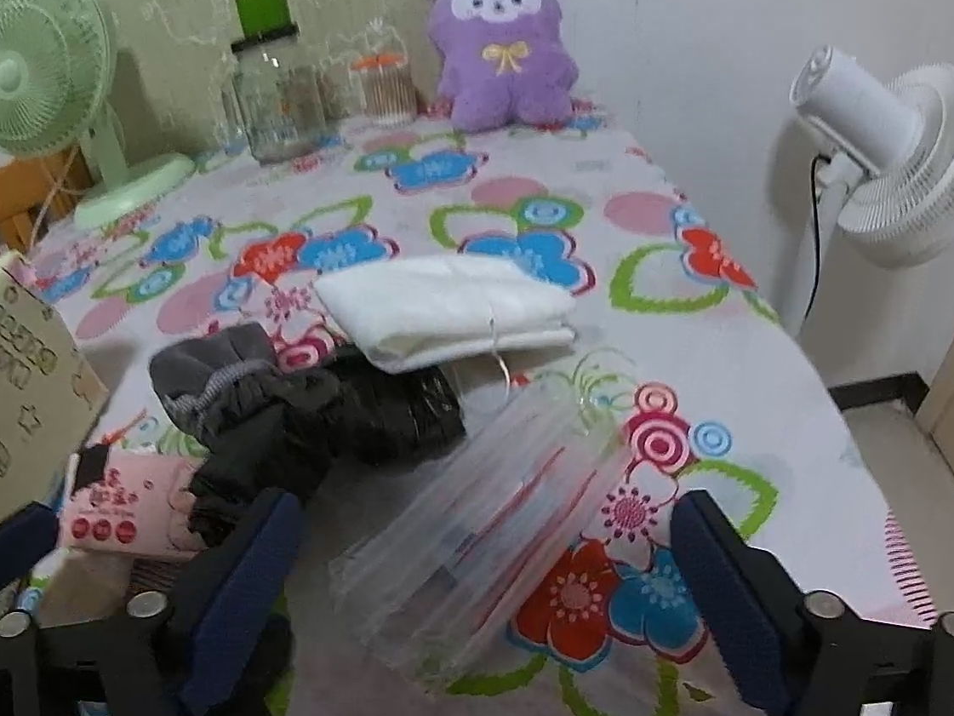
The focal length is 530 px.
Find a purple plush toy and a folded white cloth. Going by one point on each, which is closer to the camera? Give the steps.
Purple plush toy: at (498, 48), depth ≈ 44.0 cm
Folded white cloth: at (447, 308), depth ≈ 17.8 cm
Compare the depths: 17.8 < 44.0
Answer: folded white cloth
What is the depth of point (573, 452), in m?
0.167
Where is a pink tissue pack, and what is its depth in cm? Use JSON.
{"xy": [123, 508], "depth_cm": 15.1}
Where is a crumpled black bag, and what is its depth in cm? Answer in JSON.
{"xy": [353, 423], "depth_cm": 15.9}
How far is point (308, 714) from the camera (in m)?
0.120
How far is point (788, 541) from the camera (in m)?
0.145
